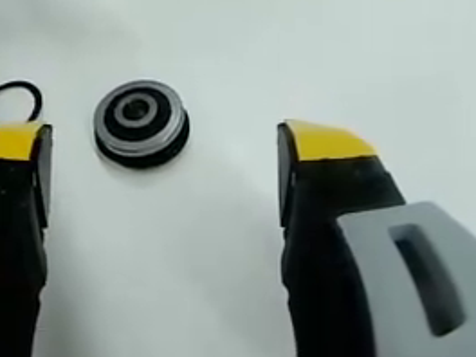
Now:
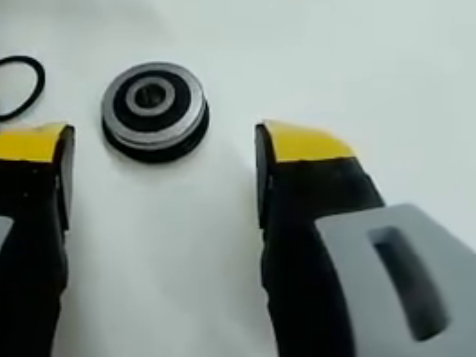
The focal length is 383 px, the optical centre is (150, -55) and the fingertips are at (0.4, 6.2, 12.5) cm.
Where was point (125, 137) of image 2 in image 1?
[115, 146]
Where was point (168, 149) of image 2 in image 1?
[152, 155]
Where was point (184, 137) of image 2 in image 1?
[167, 145]
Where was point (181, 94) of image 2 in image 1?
[162, 107]
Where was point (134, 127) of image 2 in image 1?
[122, 137]
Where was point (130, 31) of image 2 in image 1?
[113, 49]
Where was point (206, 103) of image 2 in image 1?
[186, 114]
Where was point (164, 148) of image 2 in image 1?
[150, 155]
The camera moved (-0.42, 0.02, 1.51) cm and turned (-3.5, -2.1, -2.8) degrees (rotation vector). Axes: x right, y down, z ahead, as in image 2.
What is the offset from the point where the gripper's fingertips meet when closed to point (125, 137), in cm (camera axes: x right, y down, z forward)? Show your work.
In image 1: (115, 146)
Lens distortion: too large to triangulate
Depth ≈ 13.3 cm
Right of the camera ≈ -0.9 cm
Down from the camera ≈ 7.3 cm
From the fingertips = (right, down, depth) - fingertips = (-0.9, 7.3, 13.3) - (0.4, 6.2, 12.5) = (-1.3, 1.1, 0.8) cm
Would closing now pinch that exact spot? maybe
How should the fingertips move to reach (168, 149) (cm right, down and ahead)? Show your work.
In image 1: (152, 155)
Lens distortion: too large to triangulate
Depth ≈ 13.1 cm
Right of the camera ≈ 0.7 cm
Down from the camera ≈ 7.8 cm
From the fingertips = (right, down, depth) - fingertips = (0.7, 7.8, 13.1) - (0.4, 6.2, 12.5) = (0.3, 1.6, 0.6) cm
Would closing now pinch that exact spot? maybe
